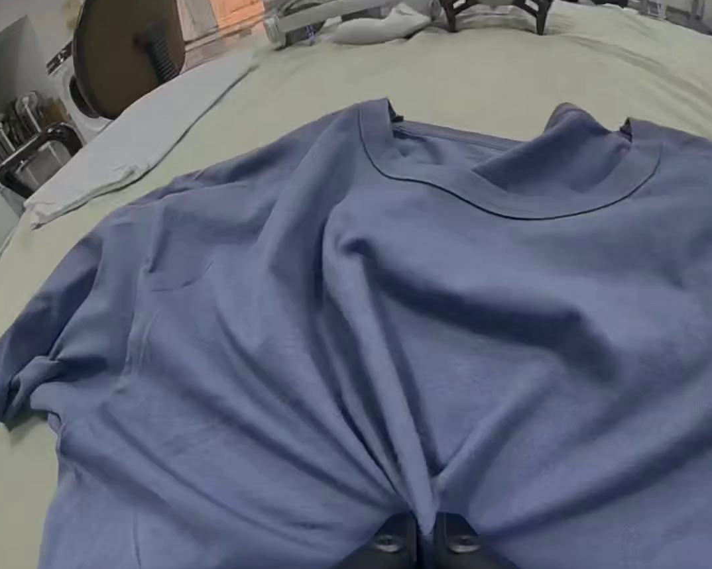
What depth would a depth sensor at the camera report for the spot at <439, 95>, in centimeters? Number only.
27.9

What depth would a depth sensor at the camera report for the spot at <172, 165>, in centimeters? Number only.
31.9

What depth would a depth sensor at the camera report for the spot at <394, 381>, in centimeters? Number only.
11.5

